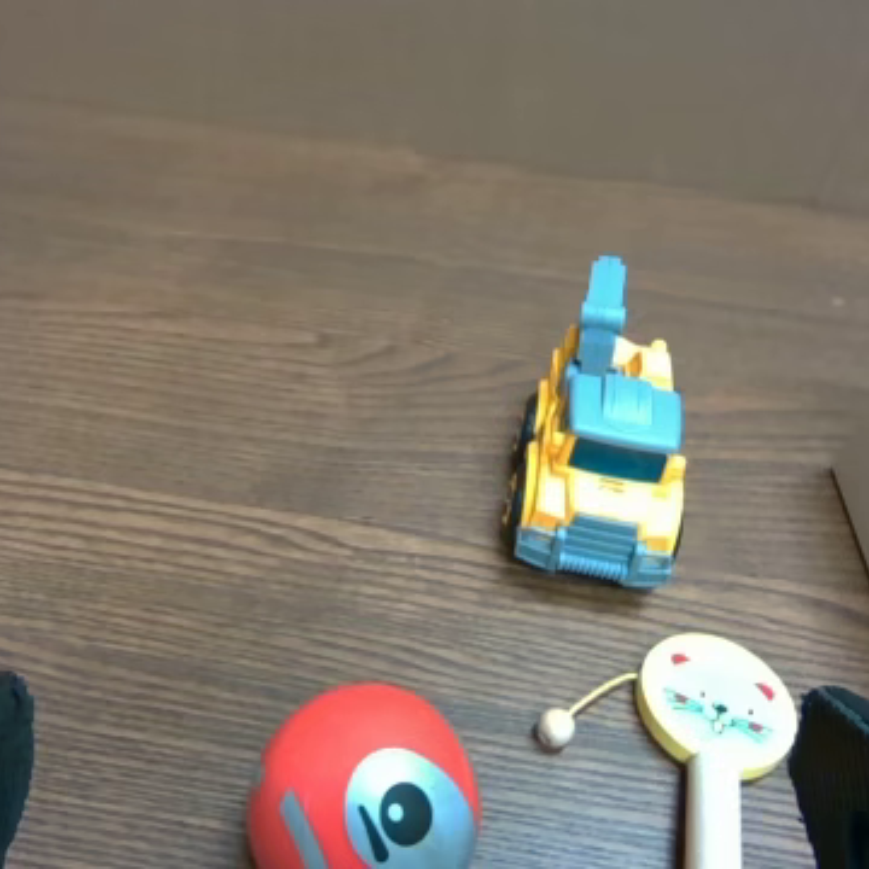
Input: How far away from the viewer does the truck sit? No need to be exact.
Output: 27 cm
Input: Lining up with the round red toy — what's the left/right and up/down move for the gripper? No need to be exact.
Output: 1 cm left; 8 cm down
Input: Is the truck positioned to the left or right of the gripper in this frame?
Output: Right
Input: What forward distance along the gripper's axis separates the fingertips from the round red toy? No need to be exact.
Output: 5 cm
